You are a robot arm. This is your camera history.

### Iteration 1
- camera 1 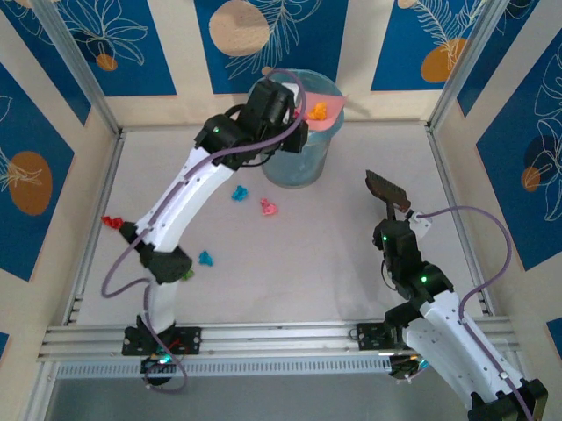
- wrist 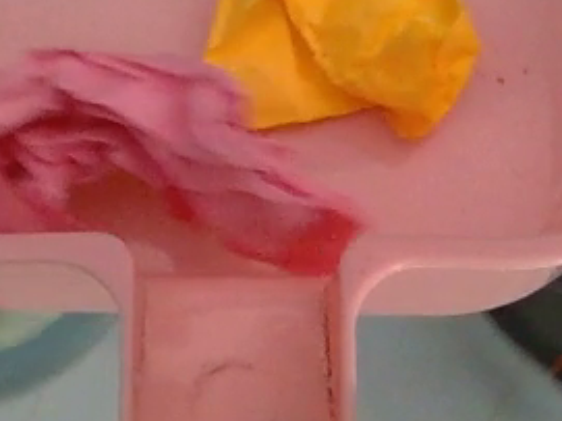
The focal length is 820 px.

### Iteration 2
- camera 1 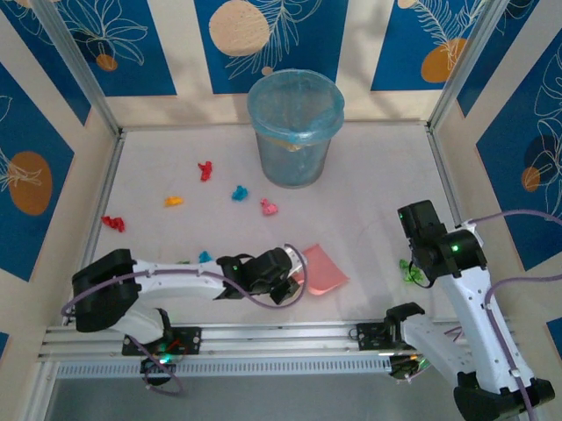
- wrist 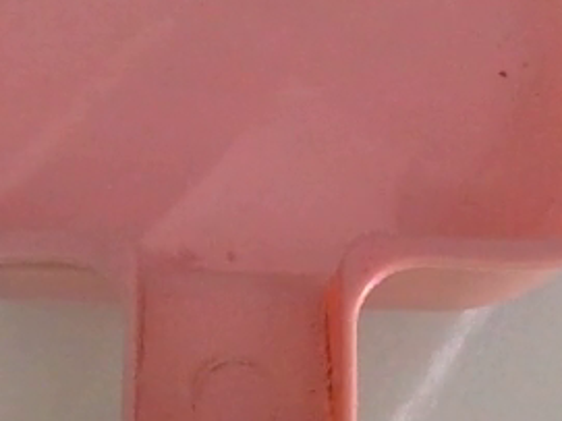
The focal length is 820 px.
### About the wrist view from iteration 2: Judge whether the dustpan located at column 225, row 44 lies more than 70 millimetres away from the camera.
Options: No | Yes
Yes

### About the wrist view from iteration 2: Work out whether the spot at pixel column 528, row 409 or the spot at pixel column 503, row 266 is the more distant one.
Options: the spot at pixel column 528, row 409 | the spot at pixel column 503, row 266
the spot at pixel column 528, row 409

